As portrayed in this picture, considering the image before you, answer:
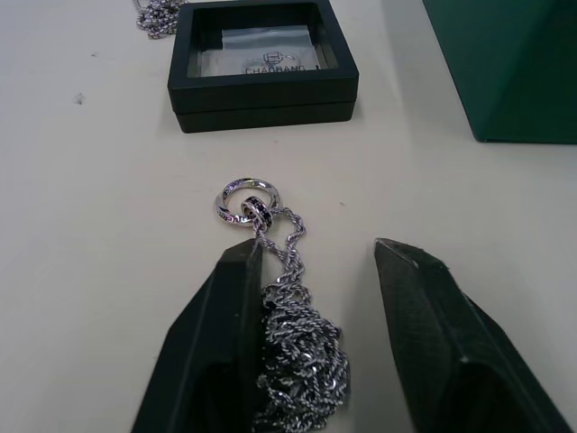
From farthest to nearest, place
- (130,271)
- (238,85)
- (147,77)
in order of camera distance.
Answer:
(147,77)
(238,85)
(130,271)

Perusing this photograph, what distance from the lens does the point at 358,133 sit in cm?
13.1

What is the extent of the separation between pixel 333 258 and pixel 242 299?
0.04 m

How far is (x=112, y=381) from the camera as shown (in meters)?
0.08

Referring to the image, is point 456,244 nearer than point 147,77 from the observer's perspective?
Yes

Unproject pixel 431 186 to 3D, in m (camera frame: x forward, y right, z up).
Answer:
(0.116, 0.047, 0.010)

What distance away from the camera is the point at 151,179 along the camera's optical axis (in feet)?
0.39

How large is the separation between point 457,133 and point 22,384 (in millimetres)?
151

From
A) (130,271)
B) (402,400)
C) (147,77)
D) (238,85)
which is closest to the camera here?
(402,400)

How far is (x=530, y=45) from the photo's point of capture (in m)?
0.10

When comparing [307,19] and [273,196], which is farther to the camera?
[307,19]

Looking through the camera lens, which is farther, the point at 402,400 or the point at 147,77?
the point at 147,77

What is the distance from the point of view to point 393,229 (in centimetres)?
10.7

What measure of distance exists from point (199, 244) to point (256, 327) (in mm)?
40

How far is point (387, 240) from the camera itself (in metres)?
0.10

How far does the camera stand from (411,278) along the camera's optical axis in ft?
0.24

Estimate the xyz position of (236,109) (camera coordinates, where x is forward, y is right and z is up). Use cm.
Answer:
(12.8, -1.8, 3.8)

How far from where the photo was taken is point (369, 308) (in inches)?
3.67

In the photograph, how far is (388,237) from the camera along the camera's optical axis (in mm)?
106

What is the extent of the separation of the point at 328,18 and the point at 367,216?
9.0 centimetres

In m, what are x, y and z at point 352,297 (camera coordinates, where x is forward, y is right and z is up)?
(0.095, 0.017, -0.021)

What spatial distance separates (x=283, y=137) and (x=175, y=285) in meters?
0.07
